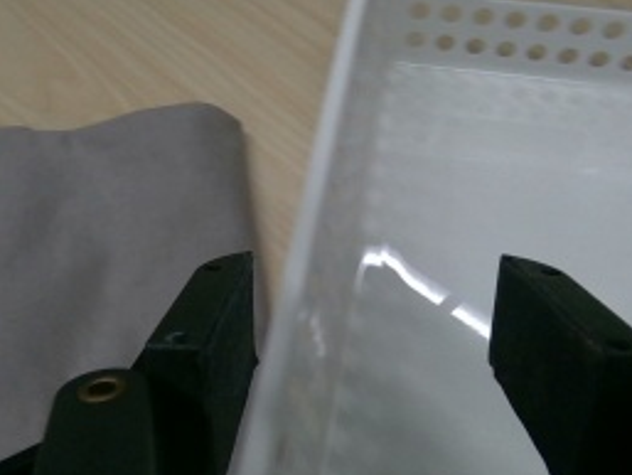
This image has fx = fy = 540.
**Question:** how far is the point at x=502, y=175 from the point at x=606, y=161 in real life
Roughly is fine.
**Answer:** Roughly 2 inches

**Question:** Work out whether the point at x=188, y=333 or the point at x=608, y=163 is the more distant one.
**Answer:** The point at x=608, y=163

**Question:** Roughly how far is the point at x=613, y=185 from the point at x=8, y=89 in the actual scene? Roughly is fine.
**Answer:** Roughly 11 inches

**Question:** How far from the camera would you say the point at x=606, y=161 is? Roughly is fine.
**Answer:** Roughly 9 inches

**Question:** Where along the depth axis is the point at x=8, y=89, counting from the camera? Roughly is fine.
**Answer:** Roughly 11 inches

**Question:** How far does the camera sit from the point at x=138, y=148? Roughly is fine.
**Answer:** Roughly 9 inches

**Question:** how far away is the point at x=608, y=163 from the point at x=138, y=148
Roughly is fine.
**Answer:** Roughly 8 inches

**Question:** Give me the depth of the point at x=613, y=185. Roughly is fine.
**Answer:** Roughly 9 inches

